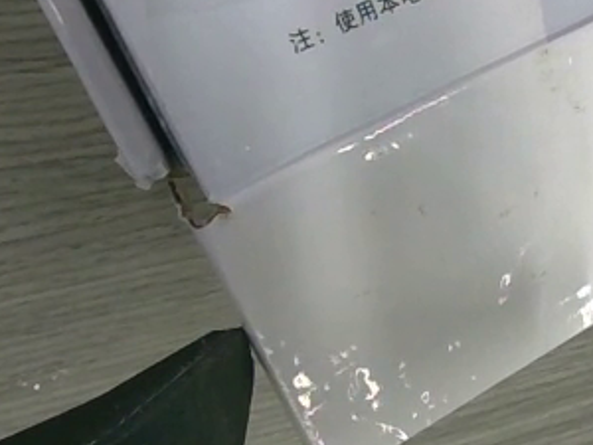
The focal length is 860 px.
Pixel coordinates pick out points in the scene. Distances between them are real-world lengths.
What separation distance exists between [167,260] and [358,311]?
94 mm

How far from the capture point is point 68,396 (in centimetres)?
23.6

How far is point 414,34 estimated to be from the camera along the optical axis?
0.14 m

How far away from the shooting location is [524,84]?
15.0cm

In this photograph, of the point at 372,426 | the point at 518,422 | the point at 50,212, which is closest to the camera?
the point at 372,426

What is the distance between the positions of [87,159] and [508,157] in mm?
113

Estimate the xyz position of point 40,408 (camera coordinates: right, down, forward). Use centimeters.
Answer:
(-6.4, 4.8, 23.5)

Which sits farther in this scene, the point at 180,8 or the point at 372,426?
the point at 372,426

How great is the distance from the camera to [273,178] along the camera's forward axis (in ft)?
0.47

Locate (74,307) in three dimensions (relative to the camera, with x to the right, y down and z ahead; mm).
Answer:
(-55, 22, 231)

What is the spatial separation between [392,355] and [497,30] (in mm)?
61

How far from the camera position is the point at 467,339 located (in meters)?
0.16

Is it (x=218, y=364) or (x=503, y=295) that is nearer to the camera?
(x=218, y=364)

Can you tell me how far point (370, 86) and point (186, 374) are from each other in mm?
55

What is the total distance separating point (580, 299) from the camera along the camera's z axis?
0.17 meters

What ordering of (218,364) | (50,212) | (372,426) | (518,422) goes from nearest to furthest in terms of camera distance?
1. (218,364)
2. (372,426)
3. (50,212)
4. (518,422)

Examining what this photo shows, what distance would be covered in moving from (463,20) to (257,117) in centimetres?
3.9

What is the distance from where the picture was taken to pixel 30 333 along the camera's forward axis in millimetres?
230

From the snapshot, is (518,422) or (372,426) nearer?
(372,426)

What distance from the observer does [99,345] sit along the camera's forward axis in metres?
0.23

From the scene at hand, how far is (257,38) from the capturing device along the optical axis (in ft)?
0.46

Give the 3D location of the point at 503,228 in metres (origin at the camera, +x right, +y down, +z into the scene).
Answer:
(0.039, 0.001, 0.156)

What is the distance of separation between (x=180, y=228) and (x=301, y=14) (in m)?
0.10
